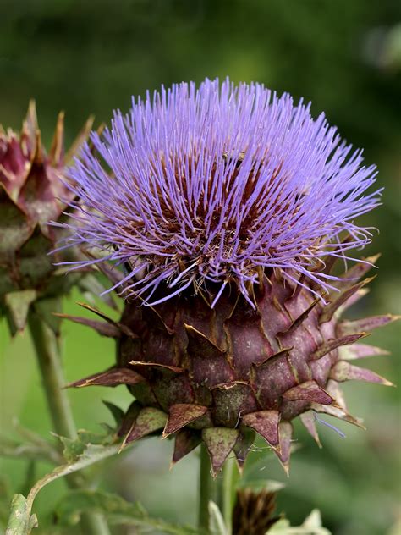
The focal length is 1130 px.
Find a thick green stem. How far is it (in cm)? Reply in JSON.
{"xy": [52, 377], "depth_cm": 31.3}
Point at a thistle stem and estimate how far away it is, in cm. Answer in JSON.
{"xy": [205, 490], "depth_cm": 27.4}
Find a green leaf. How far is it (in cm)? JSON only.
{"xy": [25, 504], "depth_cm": 24.4}
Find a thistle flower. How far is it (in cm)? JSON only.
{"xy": [227, 266], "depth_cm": 25.5}
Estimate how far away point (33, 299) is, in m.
0.295
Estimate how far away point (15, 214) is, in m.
0.296
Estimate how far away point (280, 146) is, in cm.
26.7
